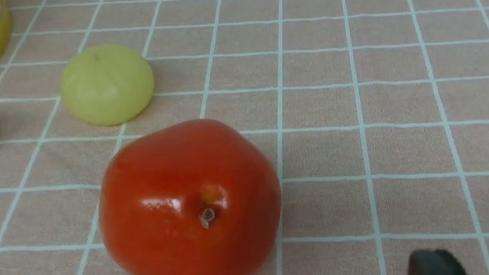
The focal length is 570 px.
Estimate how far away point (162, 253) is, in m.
0.223
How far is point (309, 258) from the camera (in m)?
0.279
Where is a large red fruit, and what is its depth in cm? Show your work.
Location: (191, 185)
Edges: (106, 247), (274, 171)
Span in the image = sqrt((274 - 106)^2 + (247 - 171)^2) = 184 px
True span ≈ 7.7 cm
Depth = focal length * true span / span in the image = 570 * 7.7 / 184 = 23.9 cm
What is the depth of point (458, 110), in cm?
34.4
